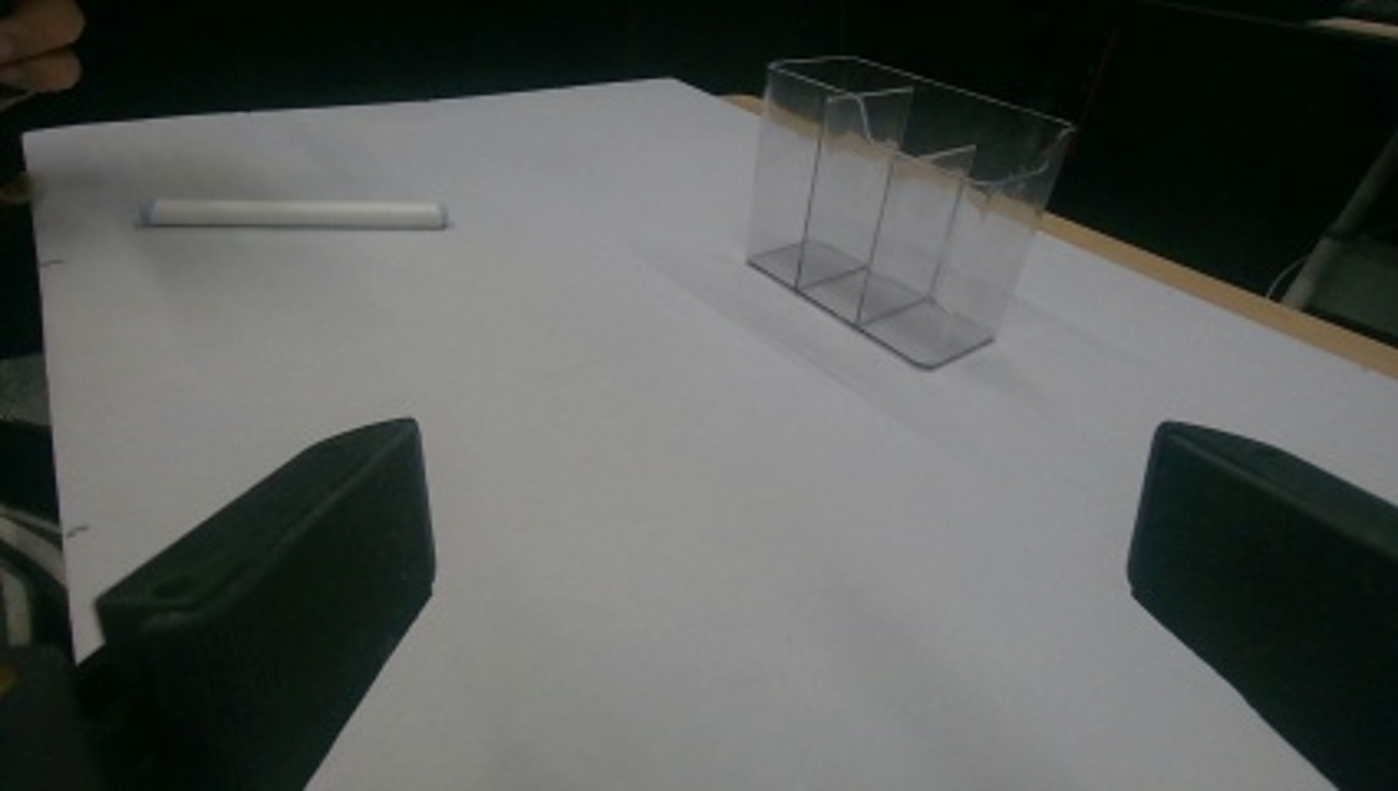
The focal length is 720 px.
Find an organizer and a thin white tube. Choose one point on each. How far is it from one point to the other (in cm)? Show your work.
Organizer: pixel (905, 163), depth ≈ 28.8 cm
Thin white tube: pixel (166, 212), depth ≈ 36.2 cm
Difference across the image ≈ 35.4 cm
Depth difference = 36.2 − 28.8 = 7.4 cm
Total distance = √(difference across the image² + depth difference²) = √(35.4² + 7.4²) = 36.2 cm
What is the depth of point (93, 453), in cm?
23.1
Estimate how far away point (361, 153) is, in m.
0.47
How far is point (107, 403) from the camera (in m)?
0.25
